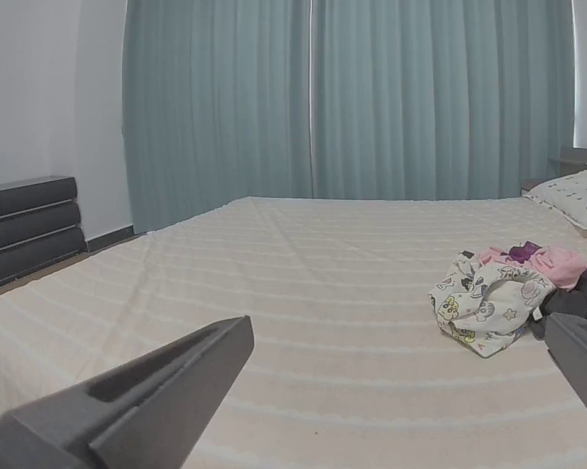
Straight-line distance, the spot at pixel x=321, y=303 to the spot at pixel x=217, y=110? (in cm) 188.0cm
camera to the spot at pixel x=321, y=303 distance pls
(in cm) 69.8cm
Taking depth into account, what's the distance between the spot at pixel x=554, y=294 and the spot at pixel x=556, y=85? (in cm) 173.3cm
Range to the spot at pixel x=556, y=85? (in cm) 132.3cm
What's the distance from my viewpoint to the spot at pixel x=417, y=109? (in cm) 169.0cm
Is the spot at pixel x=554, y=294 or is the spot at pixel x=217, y=110 the farther one from the camera? The spot at pixel x=217, y=110
